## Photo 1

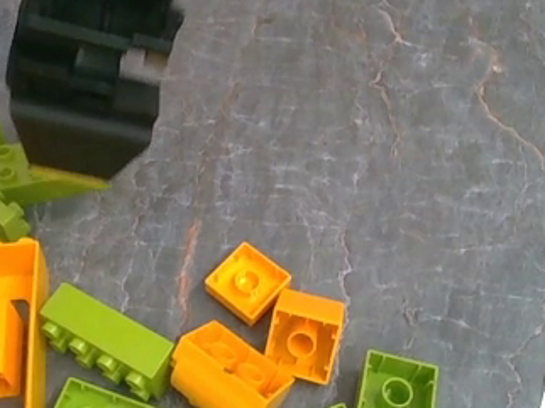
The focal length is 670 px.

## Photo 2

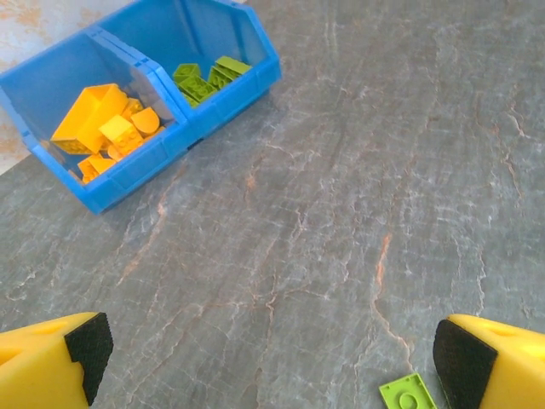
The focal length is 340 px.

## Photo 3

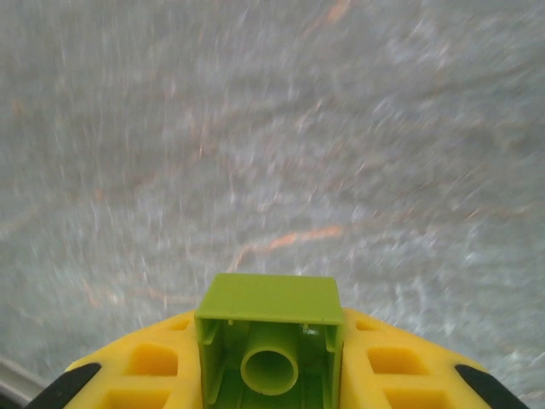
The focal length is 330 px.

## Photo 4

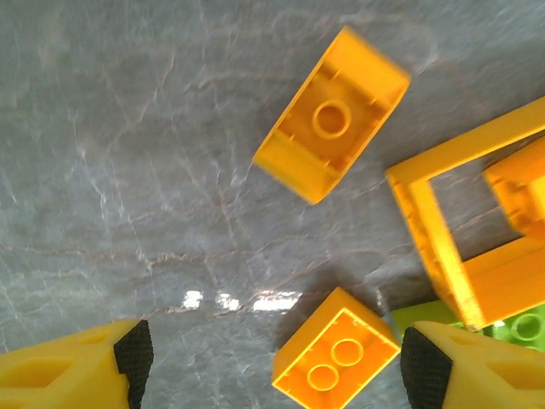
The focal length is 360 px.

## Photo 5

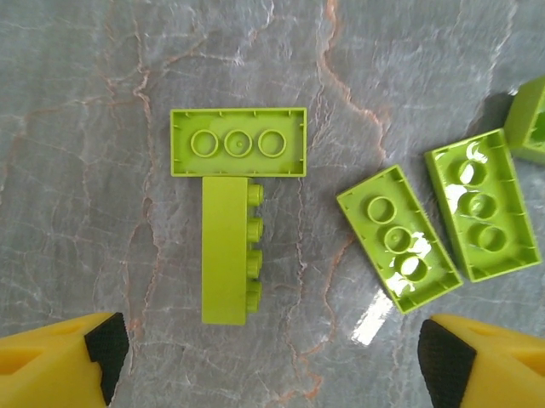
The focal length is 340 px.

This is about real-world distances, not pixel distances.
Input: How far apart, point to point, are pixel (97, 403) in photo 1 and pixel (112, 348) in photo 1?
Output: Approximately 0.030 metres.
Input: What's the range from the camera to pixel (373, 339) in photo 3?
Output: About 0.073 metres from the camera.
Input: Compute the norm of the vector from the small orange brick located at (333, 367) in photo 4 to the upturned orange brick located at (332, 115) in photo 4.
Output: roughly 0.104 metres
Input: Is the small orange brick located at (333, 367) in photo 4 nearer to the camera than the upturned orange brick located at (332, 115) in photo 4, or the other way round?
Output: The upturned orange brick is nearer.
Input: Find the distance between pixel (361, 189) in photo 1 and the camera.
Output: Somewhere near 0.390 metres.
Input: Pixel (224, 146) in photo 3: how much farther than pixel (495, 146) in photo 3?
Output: Close to 0.072 metres.
